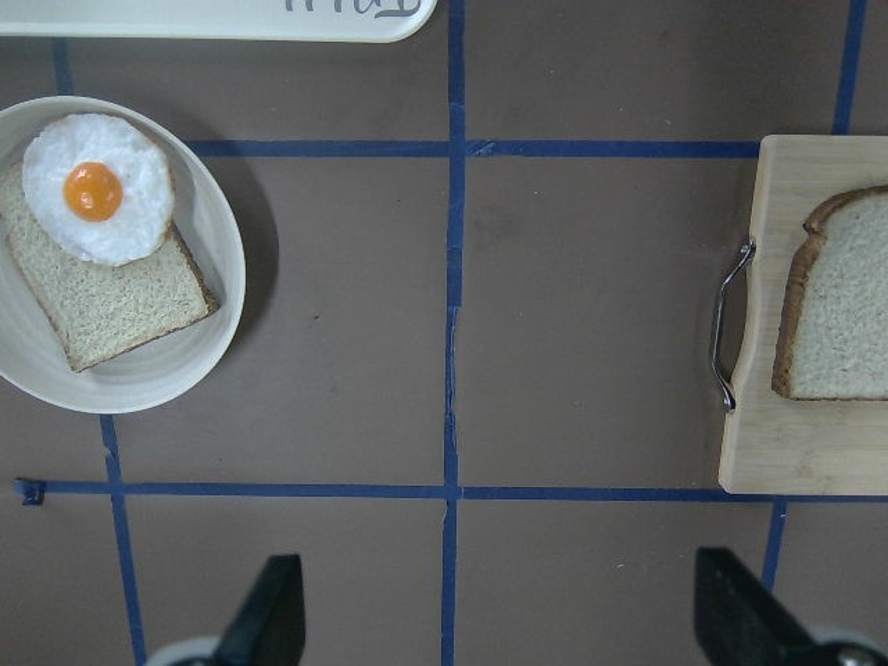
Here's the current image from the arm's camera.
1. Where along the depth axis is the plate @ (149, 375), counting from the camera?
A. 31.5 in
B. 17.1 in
B
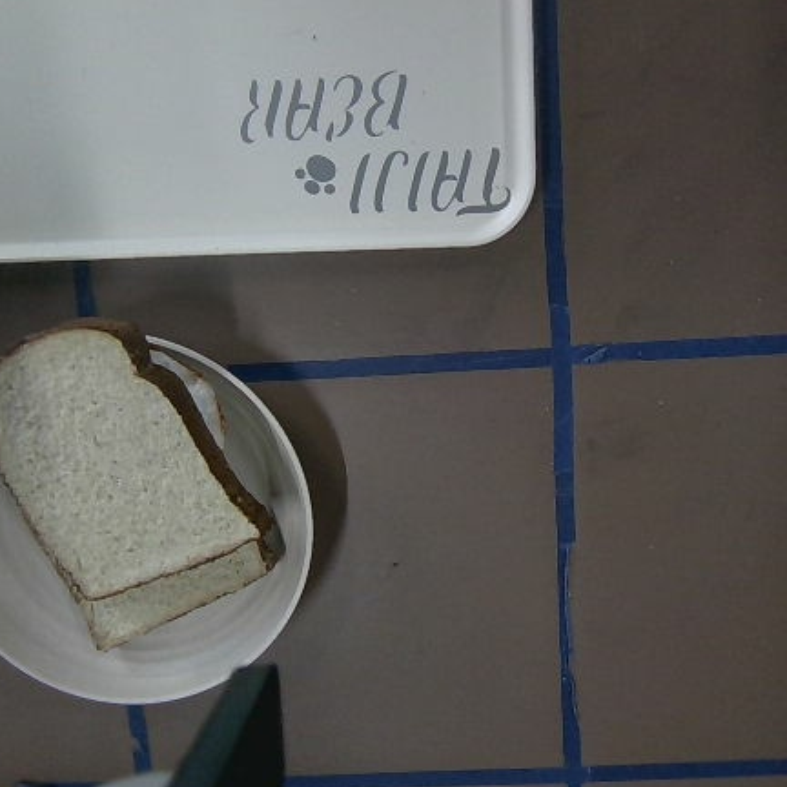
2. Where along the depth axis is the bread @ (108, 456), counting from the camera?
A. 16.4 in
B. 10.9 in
A
